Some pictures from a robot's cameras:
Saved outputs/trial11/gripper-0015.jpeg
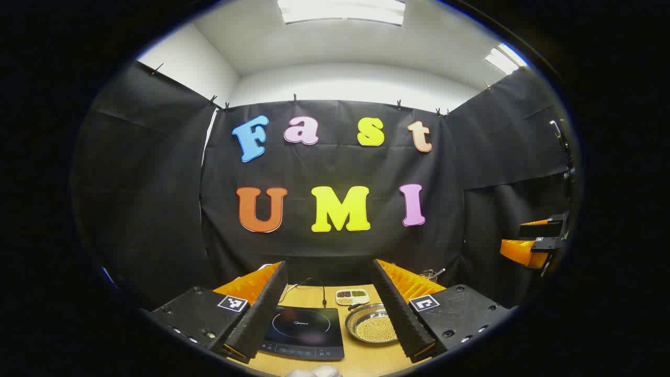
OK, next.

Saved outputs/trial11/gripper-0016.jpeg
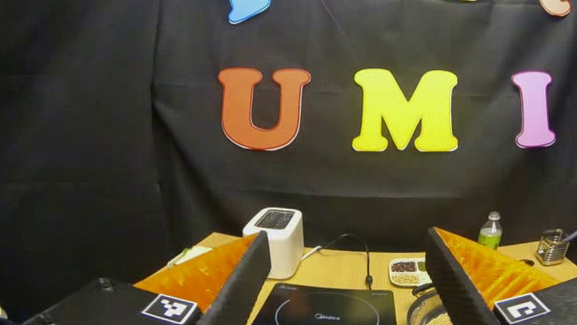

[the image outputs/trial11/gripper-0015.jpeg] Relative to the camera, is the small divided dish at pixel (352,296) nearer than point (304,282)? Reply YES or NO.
YES.
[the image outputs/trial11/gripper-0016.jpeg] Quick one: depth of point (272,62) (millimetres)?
941 mm.
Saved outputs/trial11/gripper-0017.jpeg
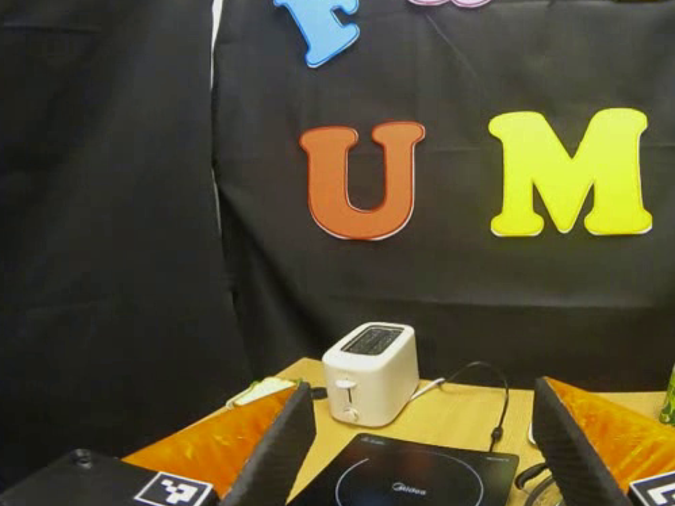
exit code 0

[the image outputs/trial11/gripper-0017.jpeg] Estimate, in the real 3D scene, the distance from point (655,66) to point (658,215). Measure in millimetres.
350 mm.
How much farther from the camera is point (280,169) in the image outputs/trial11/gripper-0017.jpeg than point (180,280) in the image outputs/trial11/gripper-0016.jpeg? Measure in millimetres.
949 mm.
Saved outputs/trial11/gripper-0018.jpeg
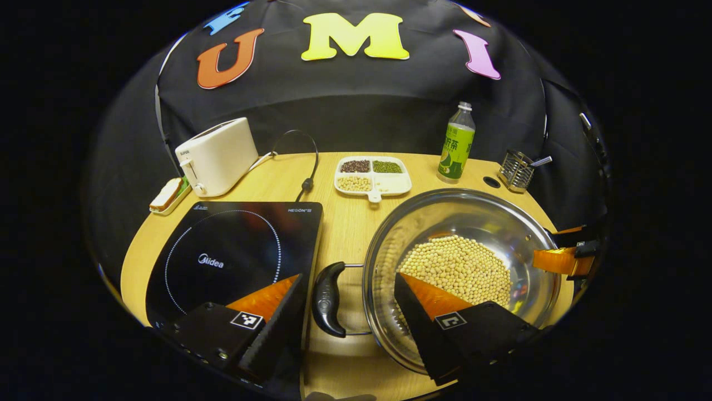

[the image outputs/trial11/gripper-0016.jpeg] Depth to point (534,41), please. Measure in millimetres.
708 mm.
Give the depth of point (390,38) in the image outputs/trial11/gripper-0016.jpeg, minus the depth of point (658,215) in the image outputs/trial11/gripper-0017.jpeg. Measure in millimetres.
173 mm.
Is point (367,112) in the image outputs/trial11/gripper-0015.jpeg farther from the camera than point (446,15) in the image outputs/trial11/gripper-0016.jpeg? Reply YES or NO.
YES.
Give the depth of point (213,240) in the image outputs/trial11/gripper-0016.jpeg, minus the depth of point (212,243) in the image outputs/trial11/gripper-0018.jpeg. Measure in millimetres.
778 mm.
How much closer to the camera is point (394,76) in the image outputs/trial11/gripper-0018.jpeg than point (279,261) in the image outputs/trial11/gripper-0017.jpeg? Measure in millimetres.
707 mm.
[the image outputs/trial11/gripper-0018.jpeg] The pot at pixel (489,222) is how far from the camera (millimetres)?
205 mm.
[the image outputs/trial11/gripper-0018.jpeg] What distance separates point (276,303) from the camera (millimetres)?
91 mm.
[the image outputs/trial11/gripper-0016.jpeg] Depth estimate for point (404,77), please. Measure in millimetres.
858 mm.
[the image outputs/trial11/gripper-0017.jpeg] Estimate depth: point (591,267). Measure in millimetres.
748 mm.
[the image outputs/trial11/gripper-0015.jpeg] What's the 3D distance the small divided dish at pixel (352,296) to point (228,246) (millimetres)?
759 mm.
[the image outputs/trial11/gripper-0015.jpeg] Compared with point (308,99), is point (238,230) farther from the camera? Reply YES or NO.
NO.
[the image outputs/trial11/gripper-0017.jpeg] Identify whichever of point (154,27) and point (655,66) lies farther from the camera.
Point (154,27).
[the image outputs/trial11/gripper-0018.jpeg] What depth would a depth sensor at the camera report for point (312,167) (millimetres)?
417 mm.
